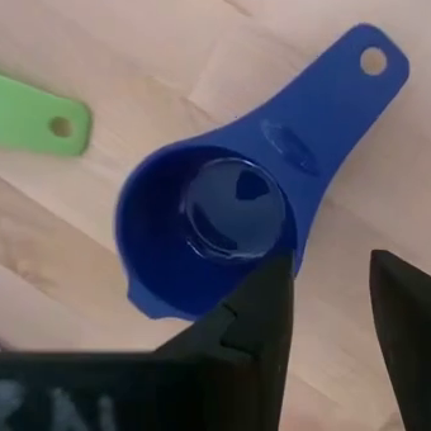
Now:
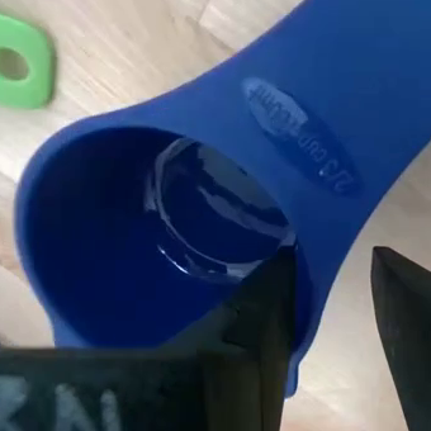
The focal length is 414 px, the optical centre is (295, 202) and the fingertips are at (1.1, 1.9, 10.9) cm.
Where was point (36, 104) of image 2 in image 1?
[75, 152]
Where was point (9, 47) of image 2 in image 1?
[63, 117]
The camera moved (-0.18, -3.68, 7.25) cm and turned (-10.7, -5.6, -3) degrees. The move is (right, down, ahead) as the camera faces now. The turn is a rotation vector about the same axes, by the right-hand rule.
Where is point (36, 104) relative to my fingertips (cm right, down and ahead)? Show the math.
In image 1: (75, 152)
Lens distortion: small
Corrected for the turn = (75, 152) rotated by (10.7, 5.6, 3) degrees = (121, 64)
Disparity in x = 121 - 36 = 85 px
Pixels from centre = 121 - 295 = -174 px
Depth = (focal length · move right - pixels from centre · move ahead) / disparity = (414 · (-0.18) - (-174) · 7.25) / 85 = (-74.52 - (-1261.5)) / 85 = 1186.98 / 85 = 14.0 cm
Right of the camera ≈ -8.9 cm
Down from the camera ≈ -3.4 cm
From the fingertips = (right, down, depth) - fingertips = (-8.9, -3.4, 14.0) - (1.1, 1.9, 10.9) = (-10.0, -5.3, 3.1) cm
Would the fingertips close on that exact spot? no
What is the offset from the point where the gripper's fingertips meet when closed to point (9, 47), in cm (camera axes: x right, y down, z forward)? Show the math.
In image 1: (63, 117)
Lens distortion: small
Corrected for the turn = (63, 117) rotated by (10.7, 5.6, 3) degrees = (109, 27)
Disparity in x = 109 - 9 = 100 px
Pixels from centre = 109 - 295 = -186 px
Depth = (focal length · move right - pixels from centre · move ahead) / disparity = (414 · (-0.18) - (-186) · 7.25) / 100 = (-74.52 - (-1348.5)) / 100 = 1273.98 / 100 = 12.7 cm
Right of the camera ≈ -8.9 cm
Down from the camera ≈ -4.9 cm
From the fingertips = (right, down, depth) - fingertips = (-8.9, -4.9, 12.7) - (1.1, 1.9, 10.9) = (-10.0, -6.8, 1.8) cm
Would the fingertips close on that exact spot? no
